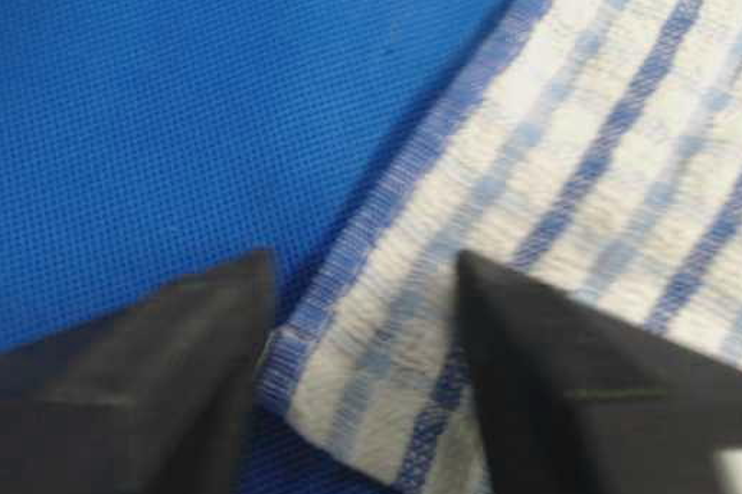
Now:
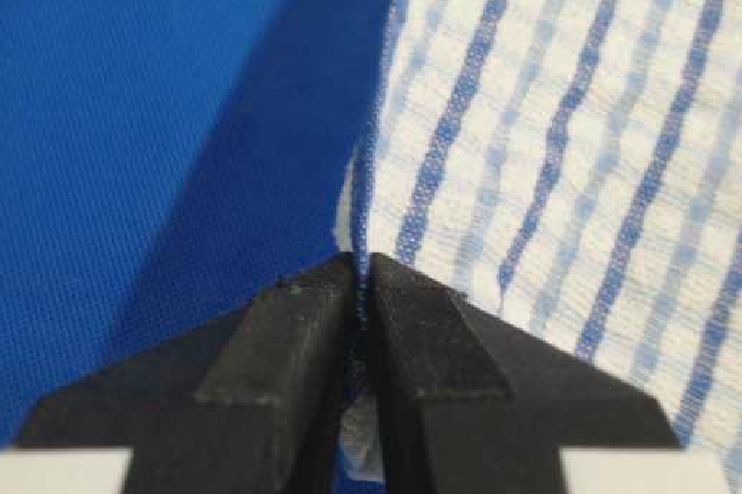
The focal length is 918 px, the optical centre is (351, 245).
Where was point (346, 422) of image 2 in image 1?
on the gripper
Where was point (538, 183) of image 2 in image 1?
out of view
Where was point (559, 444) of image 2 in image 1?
on the gripper
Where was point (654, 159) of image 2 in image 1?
out of view
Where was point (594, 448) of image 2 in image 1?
on the gripper
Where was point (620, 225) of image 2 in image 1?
out of view
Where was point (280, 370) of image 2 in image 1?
on the gripper
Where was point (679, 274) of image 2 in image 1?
out of view
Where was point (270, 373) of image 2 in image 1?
on the gripper
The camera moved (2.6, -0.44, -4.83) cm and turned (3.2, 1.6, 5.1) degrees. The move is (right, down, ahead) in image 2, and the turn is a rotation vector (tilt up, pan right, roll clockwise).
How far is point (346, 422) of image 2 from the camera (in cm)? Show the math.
Same point in image 1: it moves with the camera, so can't triangulate
Estimated depth ~ 14.8 cm
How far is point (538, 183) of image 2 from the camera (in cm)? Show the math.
Same point in image 1: out of view, so can't triangulate
Estimated depth ~ 21.9 cm
